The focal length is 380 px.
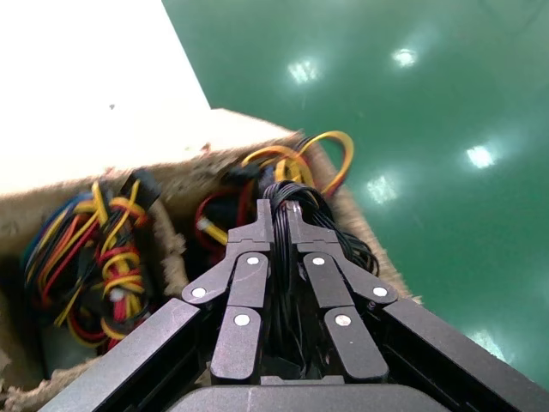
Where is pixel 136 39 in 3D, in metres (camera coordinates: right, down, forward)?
(-0.230, -0.277, 0.611)

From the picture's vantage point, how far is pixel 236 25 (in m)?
1.711

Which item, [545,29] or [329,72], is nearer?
[329,72]

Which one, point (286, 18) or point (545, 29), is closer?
point (286, 18)

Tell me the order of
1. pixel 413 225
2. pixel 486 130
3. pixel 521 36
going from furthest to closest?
pixel 521 36 → pixel 486 130 → pixel 413 225

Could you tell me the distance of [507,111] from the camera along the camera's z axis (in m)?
2.086

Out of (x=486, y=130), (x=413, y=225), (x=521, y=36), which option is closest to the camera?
(x=413, y=225)

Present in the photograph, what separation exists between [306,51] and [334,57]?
147 millimetres

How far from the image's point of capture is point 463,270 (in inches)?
60.75

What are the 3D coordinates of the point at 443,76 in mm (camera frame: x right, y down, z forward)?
(890, -685, 2034)

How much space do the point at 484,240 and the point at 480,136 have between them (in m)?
0.590

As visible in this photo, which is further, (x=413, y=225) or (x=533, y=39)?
(x=533, y=39)

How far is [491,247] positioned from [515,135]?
74.9 centimetres

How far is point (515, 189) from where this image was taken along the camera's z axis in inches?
72.68

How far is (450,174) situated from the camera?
68.78 inches

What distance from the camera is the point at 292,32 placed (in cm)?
181.2

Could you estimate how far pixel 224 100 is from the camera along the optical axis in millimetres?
1511

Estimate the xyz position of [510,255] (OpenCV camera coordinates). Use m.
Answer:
(1.016, 0.213, 1.660)

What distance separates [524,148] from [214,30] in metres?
1.666

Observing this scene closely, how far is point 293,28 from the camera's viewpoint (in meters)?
1.823

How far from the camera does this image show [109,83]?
21.97 inches

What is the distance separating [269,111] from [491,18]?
5.990ft

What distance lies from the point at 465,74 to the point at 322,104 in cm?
97.5
